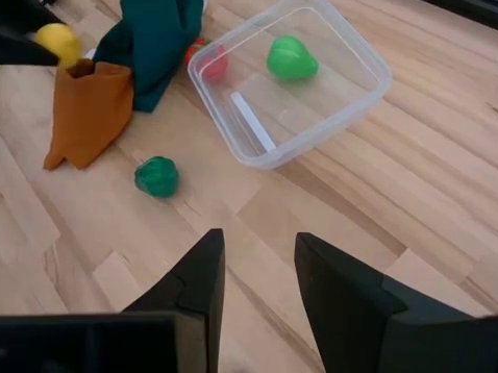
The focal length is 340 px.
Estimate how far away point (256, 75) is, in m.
0.449
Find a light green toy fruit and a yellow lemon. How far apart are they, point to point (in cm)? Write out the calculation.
Light green toy fruit: pixel (292, 60), depth: about 38.8 cm
Yellow lemon: pixel (55, 38), depth: about 33.4 cm
Offset across the image: about 24.5 cm
Depth offset = 38.8 - 33.4 = 5.4 cm
Total distance = sqrt(offset across the image^2 + depth offset^2) = sqrt(24.5^2 + 5.4^2) = 25.1 cm
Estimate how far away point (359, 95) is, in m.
0.394
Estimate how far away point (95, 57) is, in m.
0.516
